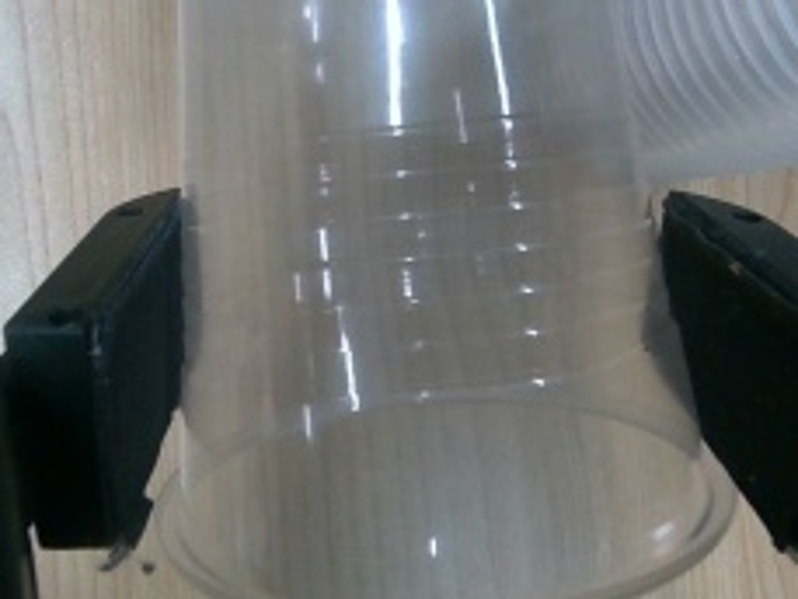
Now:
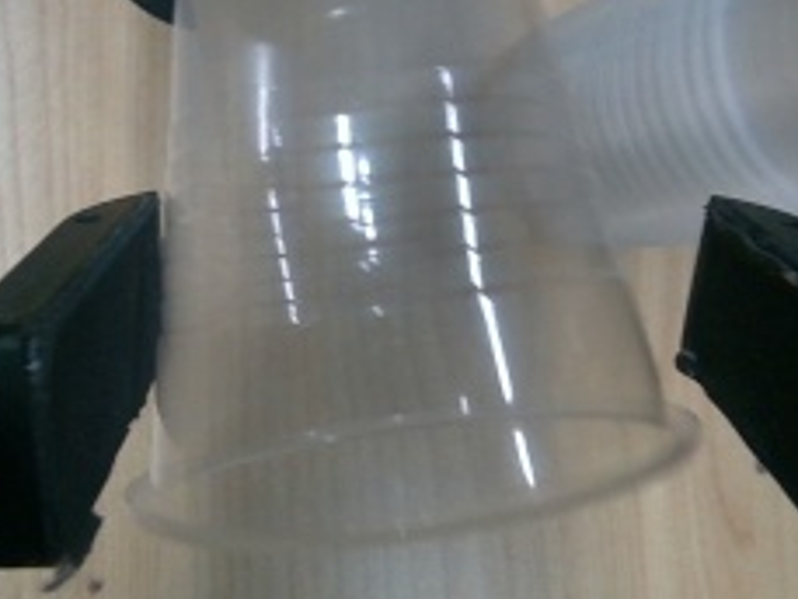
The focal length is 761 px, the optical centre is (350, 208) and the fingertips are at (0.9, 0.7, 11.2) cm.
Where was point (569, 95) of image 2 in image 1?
[615, 18]
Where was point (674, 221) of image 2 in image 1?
[723, 147]
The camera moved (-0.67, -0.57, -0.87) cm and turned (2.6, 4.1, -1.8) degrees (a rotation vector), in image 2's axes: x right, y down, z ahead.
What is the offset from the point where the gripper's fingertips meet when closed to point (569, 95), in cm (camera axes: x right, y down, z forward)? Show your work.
Match in image 1: (615, 18)
Lens distortion: small
Without the rotation = (615, 18) rotated by (-2.6, -4.1, 1.8) degrees = (558, 65)
Shift in y = 65 - 95 = -30 px
Pixels from centre = 65 - 208 = -143 px
Depth = (focal length * move down - pixels from centre * move ahead) / shift = (761 * (-0.57) - (-143) * (-0.87)) / (-30) = (-433.77 - 124.41) / (-30) = -558.18 / (-30) = 18.6 cm
Right of the camera = (x - centre x) * depth / focal length = (569 - 350) * 18.6 / 761 = 5.4 cm
Down from the camera = (y - centre y) * depth / focal length = (95 - 208) * 18.6 / 761 = -2.8 cm
From the fingertips = (right, down, depth) - fingertips = (5.4, -2.8, 18.6) - (0.9, 0.7, 11.2) = (4.5, -3.5, 7.4) cm
Between the fingers? no
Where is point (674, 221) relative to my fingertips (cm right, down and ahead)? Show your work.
Match in image 1: (723, 147)
Lens distortion: small
Without the rotation = (723, 147) rotated by (-2.6, -4.1, 1.8) degrees = (658, 194)
Shift in y = 194 - 221 = -27 px
Pixels from centre = 194 - 208 = -14 px
Depth = (focal length * move down - pixels from centre * move ahead) / shift = (761 * (-0.57) - (-14) * (-0.87)) / (-27) = (-433.77 - 12.18) / (-27) = -445.95 / (-27) = 16.5 cm
Right of the camera = (x - centre x) * depth / focal length = (674 - 350) * 16.5 / 761 = 7.0 cm
Down from the camera = (y - centre y) * depth / focal length = (221 - 208) * 16.5 / 761 = 0.3 cm
From the fingertips = (right, down, depth) - fingertips = (7.0, 0.3, 16.5) - (0.9, 0.7, 11.2) = (6.1, -0.4, 5.3) cm
Between the fingers? no
